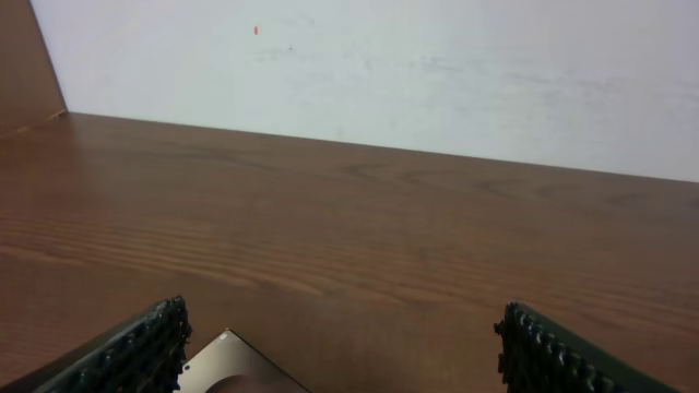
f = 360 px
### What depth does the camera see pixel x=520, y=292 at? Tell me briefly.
About 34.7 cm from the camera.

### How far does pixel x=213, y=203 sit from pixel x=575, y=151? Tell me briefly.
My estimate is 58.7 cm.

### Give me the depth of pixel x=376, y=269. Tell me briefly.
Close to 35.6 cm.

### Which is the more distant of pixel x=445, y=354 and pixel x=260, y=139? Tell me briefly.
Pixel x=260, y=139 is the farther one.

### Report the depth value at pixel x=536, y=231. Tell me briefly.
Estimated at 44.2 cm.

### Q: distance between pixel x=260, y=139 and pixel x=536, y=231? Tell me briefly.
About 44.0 cm, straight-line.

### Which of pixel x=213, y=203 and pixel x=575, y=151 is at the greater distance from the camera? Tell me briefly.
I think pixel x=575, y=151.

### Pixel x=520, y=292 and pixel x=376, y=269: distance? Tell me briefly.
Approximately 14.3 cm.

